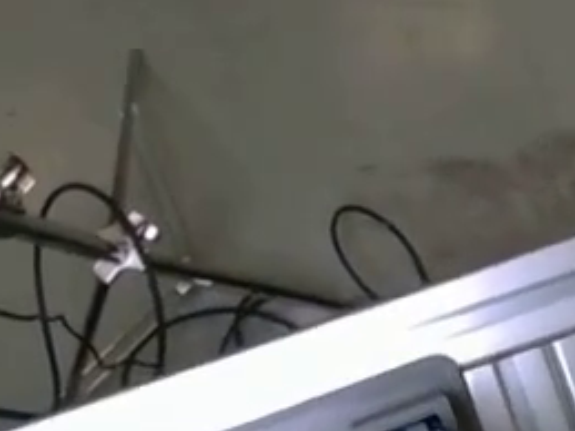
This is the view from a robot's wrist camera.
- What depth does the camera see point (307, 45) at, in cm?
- approximately 126 cm
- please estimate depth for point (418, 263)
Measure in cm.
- approximately 119 cm
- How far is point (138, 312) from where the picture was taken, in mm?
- approximately 1158 mm
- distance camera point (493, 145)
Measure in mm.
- approximately 1208 mm
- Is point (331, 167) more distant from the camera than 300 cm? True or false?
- false
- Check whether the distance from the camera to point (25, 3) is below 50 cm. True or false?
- false
